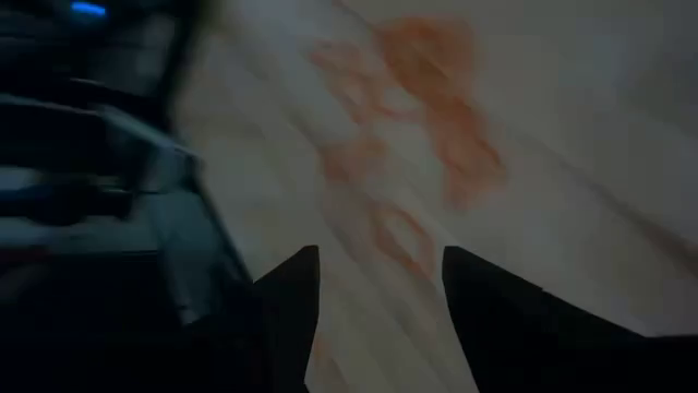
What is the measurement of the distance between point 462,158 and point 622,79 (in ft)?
0.354

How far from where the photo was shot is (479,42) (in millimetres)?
271

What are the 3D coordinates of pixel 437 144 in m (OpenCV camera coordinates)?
(0.071, -0.044, 0.291)

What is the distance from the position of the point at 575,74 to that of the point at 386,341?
252 mm

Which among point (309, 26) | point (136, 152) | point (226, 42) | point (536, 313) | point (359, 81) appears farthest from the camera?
point (136, 152)

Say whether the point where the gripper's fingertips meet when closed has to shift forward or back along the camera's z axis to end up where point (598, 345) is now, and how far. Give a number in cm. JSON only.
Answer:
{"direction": "back", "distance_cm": 5.9}

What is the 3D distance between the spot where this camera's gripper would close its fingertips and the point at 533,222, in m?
0.174

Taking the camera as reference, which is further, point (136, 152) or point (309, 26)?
point (136, 152)

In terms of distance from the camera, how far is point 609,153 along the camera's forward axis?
0.703ft

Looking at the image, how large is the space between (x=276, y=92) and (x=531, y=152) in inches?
12.19

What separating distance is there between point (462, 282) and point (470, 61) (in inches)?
9.17

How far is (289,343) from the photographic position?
7.1cm

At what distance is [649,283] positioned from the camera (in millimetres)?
199

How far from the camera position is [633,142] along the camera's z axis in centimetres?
20.7

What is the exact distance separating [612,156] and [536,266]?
8.3cm

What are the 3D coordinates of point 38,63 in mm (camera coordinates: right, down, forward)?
(-473, -204, 533)

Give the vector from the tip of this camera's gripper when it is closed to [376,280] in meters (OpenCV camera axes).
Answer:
(0.013, 0.056, 0.217)

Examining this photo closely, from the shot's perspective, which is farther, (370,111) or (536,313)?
(370,111)

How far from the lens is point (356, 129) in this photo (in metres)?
0.351

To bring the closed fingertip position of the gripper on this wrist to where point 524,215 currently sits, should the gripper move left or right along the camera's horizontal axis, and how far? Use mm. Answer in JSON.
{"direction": "right", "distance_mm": 109}

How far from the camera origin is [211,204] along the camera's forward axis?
536 millimetres

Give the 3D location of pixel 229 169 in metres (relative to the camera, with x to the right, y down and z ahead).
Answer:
(-0.173, -0.041, 0.506)

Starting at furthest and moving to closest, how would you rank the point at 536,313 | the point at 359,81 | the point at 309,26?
the point at 309,26 → the point at 359,81 → the point at 536,313

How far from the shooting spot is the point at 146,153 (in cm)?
71.8

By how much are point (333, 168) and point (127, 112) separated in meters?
0.462

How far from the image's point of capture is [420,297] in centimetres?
29.6
